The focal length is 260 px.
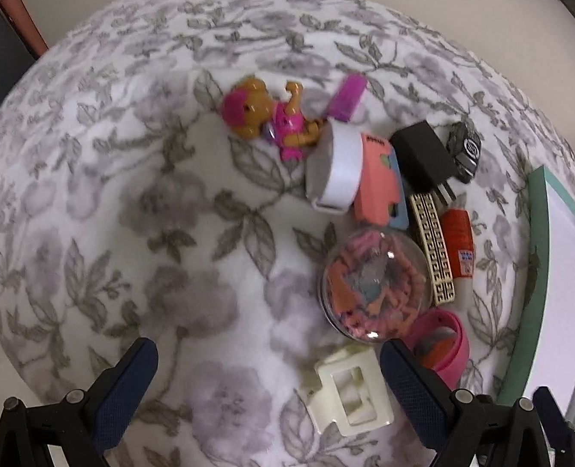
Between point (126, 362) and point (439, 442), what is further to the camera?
point (126, 362)

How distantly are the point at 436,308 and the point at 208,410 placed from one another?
0.520ft

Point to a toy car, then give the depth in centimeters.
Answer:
(463, 150), 17.7 centimeters

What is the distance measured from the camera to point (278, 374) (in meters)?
0.145

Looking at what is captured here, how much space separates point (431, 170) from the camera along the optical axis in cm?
16.6

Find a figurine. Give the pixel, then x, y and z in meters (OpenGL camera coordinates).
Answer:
(263, 116), at (-0.015, 0.083, -0.172)

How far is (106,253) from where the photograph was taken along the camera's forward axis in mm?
162

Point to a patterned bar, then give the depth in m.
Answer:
(433,249), 0.162 m

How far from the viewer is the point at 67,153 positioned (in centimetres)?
18.9

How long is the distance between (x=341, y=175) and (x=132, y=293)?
0.507 feet

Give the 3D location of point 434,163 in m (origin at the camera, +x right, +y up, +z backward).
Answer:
(0.107, 0.053, -0.167)

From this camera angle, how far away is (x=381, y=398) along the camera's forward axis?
118 millimetres

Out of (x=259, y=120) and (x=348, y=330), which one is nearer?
(x=348, y=330)

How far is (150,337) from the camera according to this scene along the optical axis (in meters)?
0.147

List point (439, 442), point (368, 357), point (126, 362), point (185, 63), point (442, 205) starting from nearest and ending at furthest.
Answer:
point (439, 442) < point (126, 362) < point (368, 357) < point (442, 205) < point (185, 63)

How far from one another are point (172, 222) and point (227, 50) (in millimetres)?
206

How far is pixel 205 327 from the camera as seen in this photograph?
15.2 cm

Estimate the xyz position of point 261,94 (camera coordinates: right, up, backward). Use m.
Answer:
(-0.016, 0.100, -0.169)

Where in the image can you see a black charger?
[423, 159]

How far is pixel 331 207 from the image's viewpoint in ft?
0.551

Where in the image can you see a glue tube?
[460,243]

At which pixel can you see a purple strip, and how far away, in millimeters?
[348, 96], 204 millimeters

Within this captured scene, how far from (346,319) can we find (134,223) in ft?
0.515
